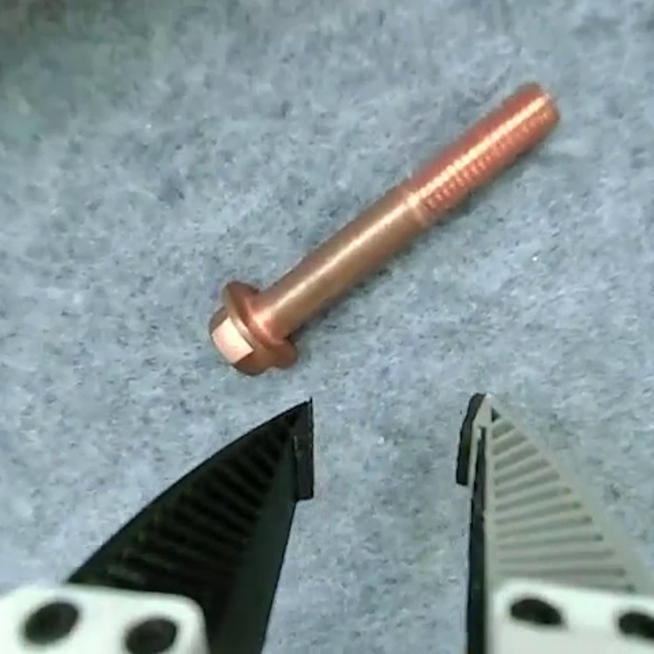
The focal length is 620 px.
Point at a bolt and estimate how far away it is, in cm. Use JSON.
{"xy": [383, 225], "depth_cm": 10.8}
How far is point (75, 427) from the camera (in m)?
0.139
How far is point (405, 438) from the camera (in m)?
0.140
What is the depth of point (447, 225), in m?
0.114
